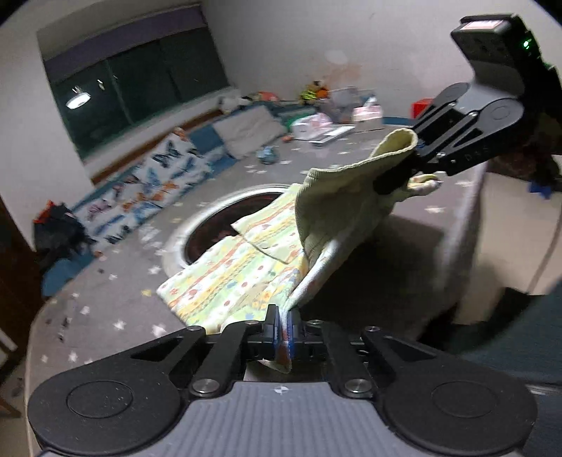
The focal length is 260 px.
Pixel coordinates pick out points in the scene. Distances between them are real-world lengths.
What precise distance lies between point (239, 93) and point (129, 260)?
9.969 feet

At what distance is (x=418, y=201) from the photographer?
0.361 m

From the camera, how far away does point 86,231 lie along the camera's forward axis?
150.2 cm

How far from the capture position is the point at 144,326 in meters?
0.327

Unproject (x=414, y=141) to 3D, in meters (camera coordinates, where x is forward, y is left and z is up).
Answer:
(0.162, -0.096, 0.077)

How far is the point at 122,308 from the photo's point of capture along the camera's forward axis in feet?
1.237

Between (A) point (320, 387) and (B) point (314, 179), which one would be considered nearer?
(A) point (320, 387)

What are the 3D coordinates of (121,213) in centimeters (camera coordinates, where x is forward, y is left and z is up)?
(161.5, 116.3, 24.8)

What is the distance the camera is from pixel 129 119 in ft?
7.265

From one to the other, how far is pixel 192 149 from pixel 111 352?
196.0cm

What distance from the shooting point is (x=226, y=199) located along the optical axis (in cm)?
58.8

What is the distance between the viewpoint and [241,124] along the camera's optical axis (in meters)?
2.159

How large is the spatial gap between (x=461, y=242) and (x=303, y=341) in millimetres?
282

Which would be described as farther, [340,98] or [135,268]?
[340,98]

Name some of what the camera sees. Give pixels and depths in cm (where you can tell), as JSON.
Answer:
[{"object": "small patterned garment", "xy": [231, 281]}, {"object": "grey star-print table", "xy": [105, 309], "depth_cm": 38.9}]

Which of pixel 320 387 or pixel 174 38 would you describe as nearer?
pixel 320 387

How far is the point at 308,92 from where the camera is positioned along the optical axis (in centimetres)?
210.4

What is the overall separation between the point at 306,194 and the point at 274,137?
225.6 centimetres
